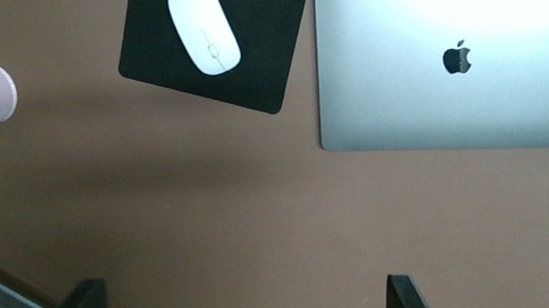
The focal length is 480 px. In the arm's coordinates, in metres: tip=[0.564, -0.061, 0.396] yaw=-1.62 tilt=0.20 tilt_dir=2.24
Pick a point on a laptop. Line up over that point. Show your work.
Laptop: at (472, 50)
Going straight down, the gripper lands at: (321, 87)
Gap right in the image ~ 0.165 m
Gap up in the image ~ 0.042 m
Image right, in the arm's axes = (cos(yaw), sin(yaw)) = (cos(-1.62), sin(-1.62)) = (-0.049, -0.999)
Image up, in the arm's axes = (-sin(yaw), cos(yaw)) = (0.999, -0.049)
Move = gap right * image right + gap up * image up = 0.165 * (-0.049, -0.999) + 0.042 * (0.999, -0.049) = (0.034, -0.167) m
New position = tip + move = (0.564, -0.061) + (0.034, -0.167) = (0.598, -0.228) m
Length of the move = sqrt(0.034**2 + (-0.167)**2) = 0.170 m
Already lined up (within 0.02 m)? 0.170 >= 0.02, so no
